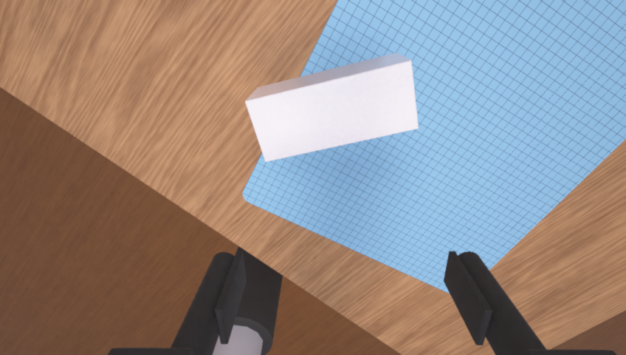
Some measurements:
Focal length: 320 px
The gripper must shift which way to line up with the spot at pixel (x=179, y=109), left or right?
Left.
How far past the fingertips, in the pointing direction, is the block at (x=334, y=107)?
16.3 cm.
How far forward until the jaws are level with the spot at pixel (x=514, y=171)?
22.1 cm.
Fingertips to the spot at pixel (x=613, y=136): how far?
35.5 cm.
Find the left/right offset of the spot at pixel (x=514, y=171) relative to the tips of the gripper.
Right: 19.5 cm.
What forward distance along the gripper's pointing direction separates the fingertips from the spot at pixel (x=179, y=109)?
22.2 cm.
